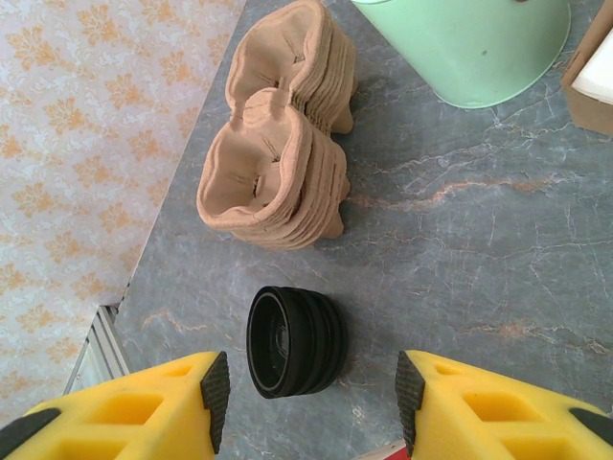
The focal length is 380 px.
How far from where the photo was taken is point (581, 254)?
0.23 m

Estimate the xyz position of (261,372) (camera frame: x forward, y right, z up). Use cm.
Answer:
(32.5, -4.3, -12.6)

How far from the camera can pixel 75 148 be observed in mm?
592

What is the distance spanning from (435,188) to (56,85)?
0.56 m

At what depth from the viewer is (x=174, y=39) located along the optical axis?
2.035 feet

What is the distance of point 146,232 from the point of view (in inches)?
28.45

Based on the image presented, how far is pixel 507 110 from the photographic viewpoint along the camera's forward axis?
0.917 ft

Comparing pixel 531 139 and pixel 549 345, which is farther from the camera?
pixel 531 139

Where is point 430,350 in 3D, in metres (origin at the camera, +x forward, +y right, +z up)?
(0.281, 0.091, -0.093)

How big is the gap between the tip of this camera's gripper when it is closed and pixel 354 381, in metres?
0.25

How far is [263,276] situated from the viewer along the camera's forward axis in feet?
1.39

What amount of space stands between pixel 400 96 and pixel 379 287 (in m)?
0.18

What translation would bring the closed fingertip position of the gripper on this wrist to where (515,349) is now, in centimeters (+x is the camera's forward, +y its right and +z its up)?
(15.0, 13.4, -4.5)

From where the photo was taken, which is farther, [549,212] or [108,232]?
[108,232]

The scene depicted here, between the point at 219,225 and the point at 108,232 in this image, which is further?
the point at 108,232

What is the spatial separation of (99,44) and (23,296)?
0.43m

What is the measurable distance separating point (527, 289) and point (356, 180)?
0.575 ft

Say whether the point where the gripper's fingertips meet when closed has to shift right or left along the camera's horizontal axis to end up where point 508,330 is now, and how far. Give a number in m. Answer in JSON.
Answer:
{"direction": "right", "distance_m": 0.132}

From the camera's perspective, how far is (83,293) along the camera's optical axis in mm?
695

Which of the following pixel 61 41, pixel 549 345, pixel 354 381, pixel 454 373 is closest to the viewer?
pixel 454 373

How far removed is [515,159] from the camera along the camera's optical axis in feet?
0.88

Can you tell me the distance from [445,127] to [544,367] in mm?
191

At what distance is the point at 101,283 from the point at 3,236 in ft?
0.58

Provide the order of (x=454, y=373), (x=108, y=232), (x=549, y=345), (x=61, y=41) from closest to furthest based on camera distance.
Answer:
(x=454, y=373) < (x=549, y=345) < (x=61, y=41) < (x=108, y=232)

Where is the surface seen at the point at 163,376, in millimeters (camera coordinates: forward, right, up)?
(75, -30, -30)

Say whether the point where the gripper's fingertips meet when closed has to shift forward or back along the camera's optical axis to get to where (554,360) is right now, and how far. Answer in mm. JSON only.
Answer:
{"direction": "forward", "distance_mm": 135}

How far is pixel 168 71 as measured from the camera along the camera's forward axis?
2.078ft
